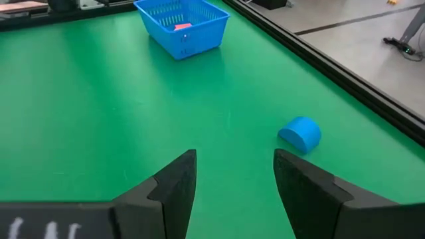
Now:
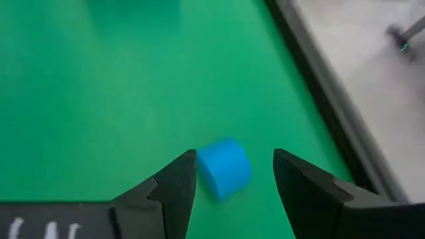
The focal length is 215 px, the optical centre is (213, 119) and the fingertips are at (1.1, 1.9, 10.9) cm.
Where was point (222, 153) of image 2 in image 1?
[299, 123]
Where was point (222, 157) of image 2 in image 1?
[301, 125]
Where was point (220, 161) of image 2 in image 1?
[301, 129]
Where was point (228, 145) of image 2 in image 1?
[301, 119]
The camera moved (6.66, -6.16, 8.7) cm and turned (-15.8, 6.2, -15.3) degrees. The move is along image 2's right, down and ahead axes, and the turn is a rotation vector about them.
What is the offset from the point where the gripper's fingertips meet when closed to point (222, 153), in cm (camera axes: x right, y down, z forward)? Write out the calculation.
In image 1: (299, 123)
Lens distortion: small
Without the rotation = (299, 123) rotated by (15.8, -6.2, 15.3) degrees = (278, 84)
Disparity in y = 84 - 153 = -69 px
Pixels from centre = 84 - 119 = -35 px
Depth = (focal length * move down - pixels from centre * move ahead) / disparity = (215 * (-6.16) - (-35) * 8.7) / (-69) = (-1324.4 - (-304.5)) / (-69) = -1019.9 / (-69) = 14.8 cm
Right of the camera = (x - centre x) * depth / focal length = (222 - 213) * 14.8 / 215 = 0.6 cm
Down from the camera = (y - centre y) * depth / focal length = (153 - 119) * 14.8 / 215 = 2.3 cm
Offset = (right, down, depth) - fingertips = (0.6, 2.3, 14.8) - (1.1, 1.9, 10.9) = (-0.5, 0.4, 3.9) cm
Between the fingers? no
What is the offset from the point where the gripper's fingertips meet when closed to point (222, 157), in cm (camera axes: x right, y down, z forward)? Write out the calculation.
In image 1: (301, 125)
Lens distortion: small
Without the rotation = (301, 125) rotated by (15.8, -6.2, 15.3) degrees = (279, 86)
Disparity in y = 86 - 157 = -71 px
Pixels from centre = 86 - 119 = -33 px
Depth = (focal length * move down - pixels from centre * move ahead) / disparity = (215 * (-6.16) - (-33) * 8.7) / (-71) = (-1324.4 - (-287.1)) / (-71) = -1037.3 / (-71) = 14.6 cm
Right of the camera = (x - centre x) * depth / focal length = (222 - 213) * 14.6 / 215 = 0.6 cm
Down from the camera = (y - centre y) * depth / focal length = (157 - 119) * 14.6 / 215 = 2.6 cm
Offset = (right, down, depth) - fingertips = (0.6, 2.6, 14.6) - (1.1, 1.9, 10.9) = (-0.5, 0.7, 3.7) cm
Between the fingers? no
